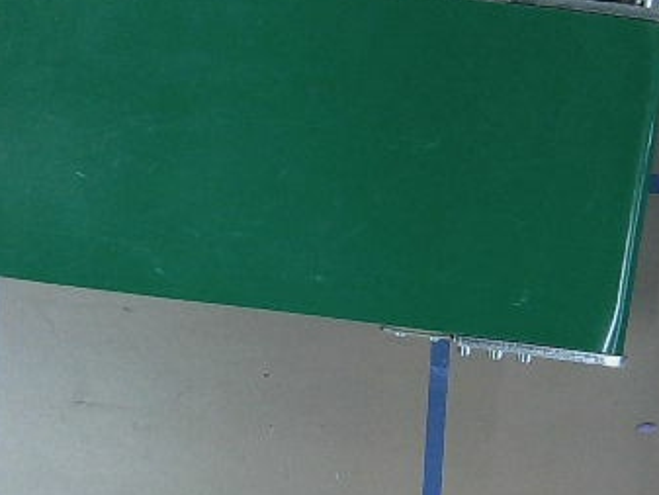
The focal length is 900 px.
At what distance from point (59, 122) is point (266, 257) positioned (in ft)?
0.362

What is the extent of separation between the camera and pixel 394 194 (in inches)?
16.10

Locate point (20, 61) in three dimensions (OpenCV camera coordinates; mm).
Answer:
(-137, -82, 412)

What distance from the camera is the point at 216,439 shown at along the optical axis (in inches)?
19.02

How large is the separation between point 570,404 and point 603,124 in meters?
0.158

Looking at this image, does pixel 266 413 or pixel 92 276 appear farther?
pixel 266 413

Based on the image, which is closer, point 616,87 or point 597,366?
point 616,87

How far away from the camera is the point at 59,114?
0.411 metres

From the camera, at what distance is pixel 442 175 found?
409mm

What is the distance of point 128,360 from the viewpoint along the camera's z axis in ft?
1.583

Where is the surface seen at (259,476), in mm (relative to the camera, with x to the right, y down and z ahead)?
(-38, 124, 484)

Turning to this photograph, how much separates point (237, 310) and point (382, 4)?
174mm

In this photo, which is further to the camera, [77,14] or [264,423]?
[264,423]

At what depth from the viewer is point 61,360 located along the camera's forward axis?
483 mm

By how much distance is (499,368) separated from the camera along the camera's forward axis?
18.92 inches

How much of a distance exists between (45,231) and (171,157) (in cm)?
6.6

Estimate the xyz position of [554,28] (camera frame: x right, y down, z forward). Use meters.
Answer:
(0.100, -0.097, 0.406)

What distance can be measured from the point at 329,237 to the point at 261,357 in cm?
10.3

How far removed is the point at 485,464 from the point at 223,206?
0.203 m

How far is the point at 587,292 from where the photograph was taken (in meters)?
0.408

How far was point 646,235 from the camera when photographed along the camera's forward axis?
478 mm
